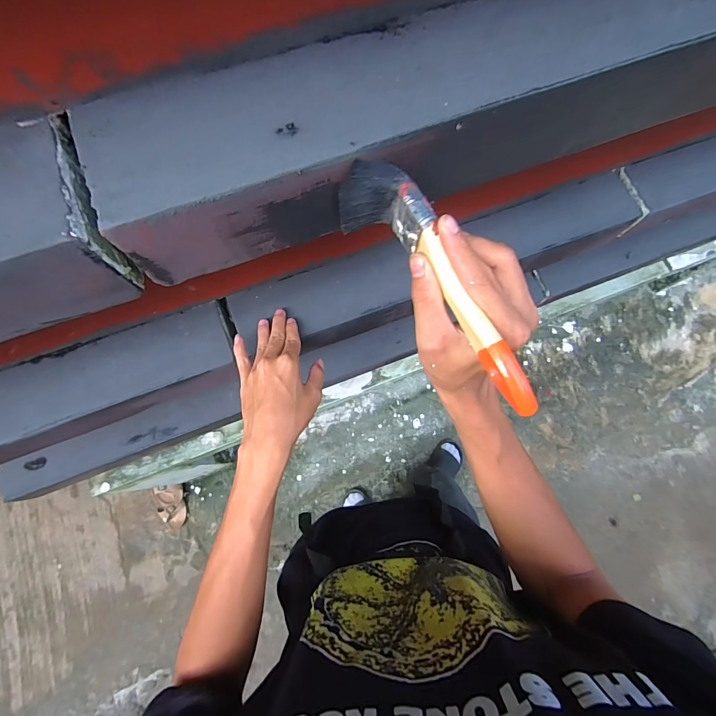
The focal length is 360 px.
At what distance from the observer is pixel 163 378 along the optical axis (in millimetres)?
460

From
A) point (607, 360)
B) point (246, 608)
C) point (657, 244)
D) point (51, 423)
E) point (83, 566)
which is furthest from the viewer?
point (607, 360)

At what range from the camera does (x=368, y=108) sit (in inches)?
8.60

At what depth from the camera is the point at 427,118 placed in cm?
21.7

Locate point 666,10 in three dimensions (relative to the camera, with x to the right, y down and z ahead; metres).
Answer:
(0.207, -0.234, 0.245)

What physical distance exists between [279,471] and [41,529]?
1.681 meters

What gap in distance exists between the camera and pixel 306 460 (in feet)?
4.827

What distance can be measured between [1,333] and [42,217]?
0.106 meters

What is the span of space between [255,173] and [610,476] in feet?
6.073

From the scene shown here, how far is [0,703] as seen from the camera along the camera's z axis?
4.196ft

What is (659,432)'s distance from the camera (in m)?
1.594

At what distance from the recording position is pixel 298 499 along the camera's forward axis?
144.7 centimetres

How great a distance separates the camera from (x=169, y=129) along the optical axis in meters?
0.213

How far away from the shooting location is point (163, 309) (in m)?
0.470

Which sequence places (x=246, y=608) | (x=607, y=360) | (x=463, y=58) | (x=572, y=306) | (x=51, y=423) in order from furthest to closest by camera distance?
1. (x=607, y=360)
2. (x=572, y=306)
3. (x=51, y=423)
4. (x=246, y=608)
5. (x=463, y=58)

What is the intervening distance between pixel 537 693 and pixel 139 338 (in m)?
0.511

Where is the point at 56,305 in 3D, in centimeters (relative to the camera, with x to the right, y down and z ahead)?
(-20.0, -3.5, 24.2)

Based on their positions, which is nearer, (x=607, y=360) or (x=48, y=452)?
(x=48, y=452)

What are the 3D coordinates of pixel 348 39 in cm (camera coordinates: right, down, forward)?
(-0.6, -20.5, 23.4)

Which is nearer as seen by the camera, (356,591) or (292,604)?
(356,591)

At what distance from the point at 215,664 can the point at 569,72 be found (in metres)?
0.538

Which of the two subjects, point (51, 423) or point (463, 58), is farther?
point (51, 423)

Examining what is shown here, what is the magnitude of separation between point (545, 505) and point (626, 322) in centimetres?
169.8
